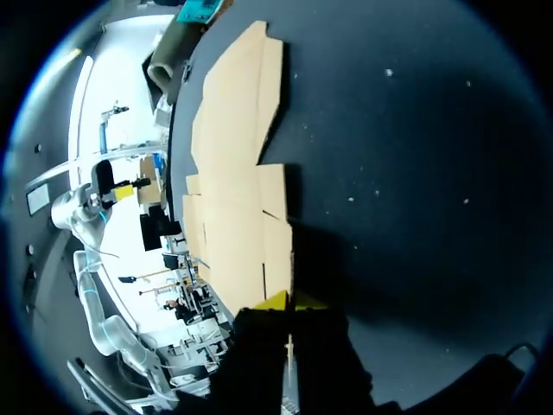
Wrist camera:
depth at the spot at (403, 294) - 6.8 cm.
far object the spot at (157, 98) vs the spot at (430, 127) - The spot at (157, 98).
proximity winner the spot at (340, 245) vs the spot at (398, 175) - The spot at (398, 175).
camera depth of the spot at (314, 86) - 8.5 cm.
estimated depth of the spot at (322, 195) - 9.8 cm.
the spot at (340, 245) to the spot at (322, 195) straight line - 2.9 cm.
